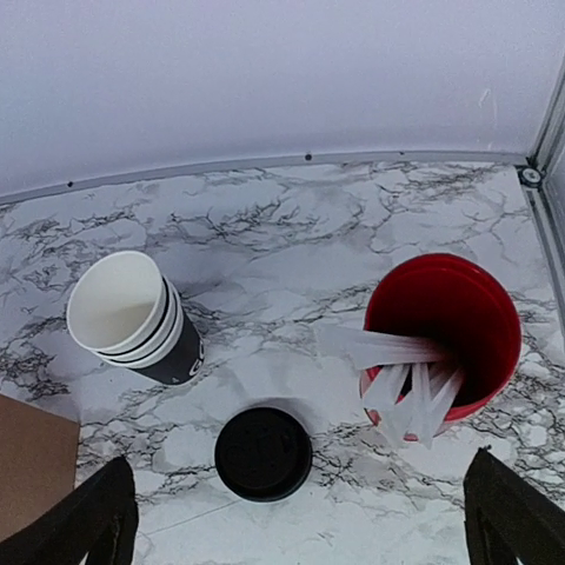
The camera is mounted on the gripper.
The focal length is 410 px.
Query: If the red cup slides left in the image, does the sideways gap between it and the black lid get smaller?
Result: Yes.
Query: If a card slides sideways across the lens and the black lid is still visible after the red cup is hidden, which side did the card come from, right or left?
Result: Right.
